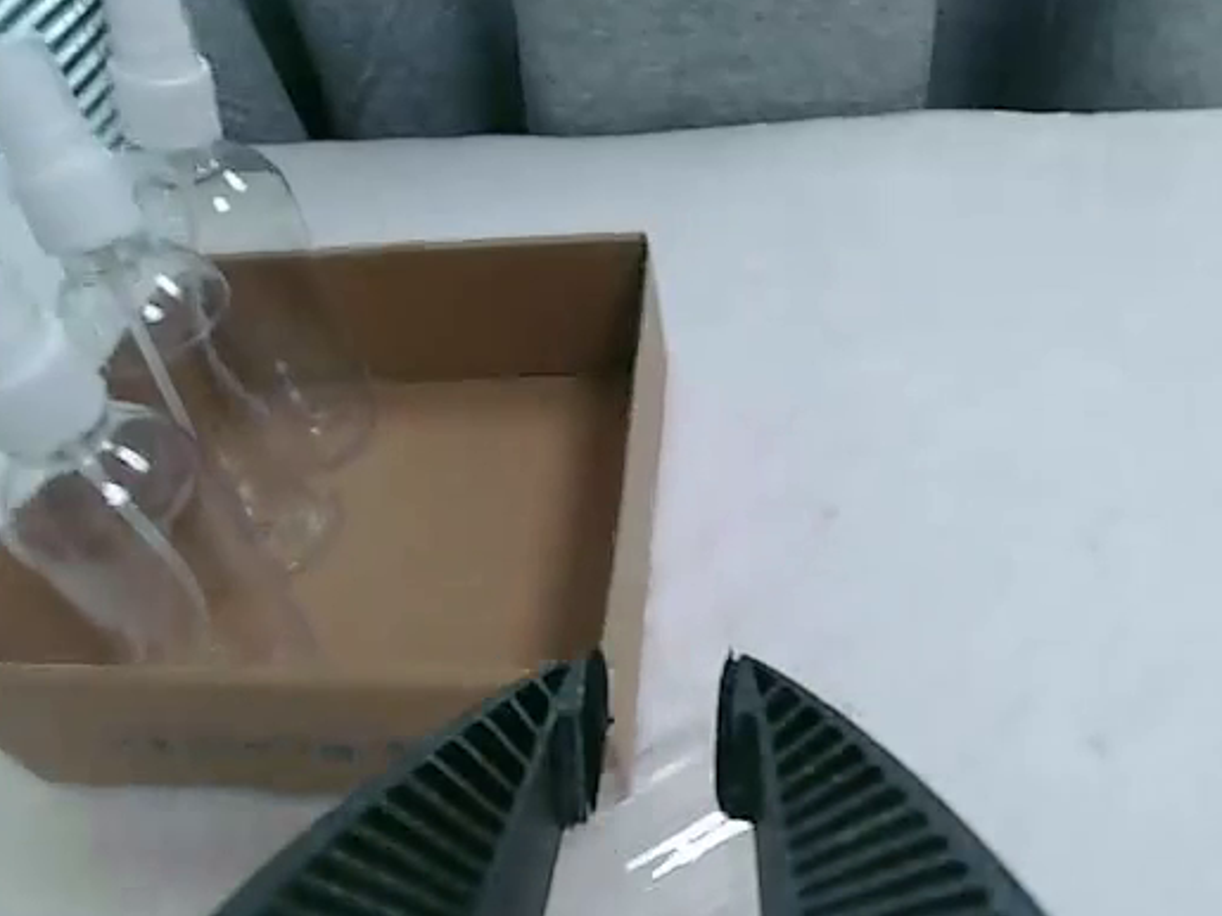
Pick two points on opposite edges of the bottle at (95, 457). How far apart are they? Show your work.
Physical size ~ 3.7 cm
Edge pixels: (9, 547), (143, 409)
Apparent size = sqrt((143 - 9)**2 + (547 - 409)**2) = 192 px
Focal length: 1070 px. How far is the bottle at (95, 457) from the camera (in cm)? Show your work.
Depth = focal length * physical size / apparent size = 1070 * 3.7 / 192 = 20.6 cm
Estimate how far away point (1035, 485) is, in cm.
30.5
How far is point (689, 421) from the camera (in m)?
0.340
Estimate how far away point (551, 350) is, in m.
0.353
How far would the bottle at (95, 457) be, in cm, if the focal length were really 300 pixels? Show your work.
Depth = focal length * physical size / apparent size = 300 * 3.7 / 192 = 5.8 cm
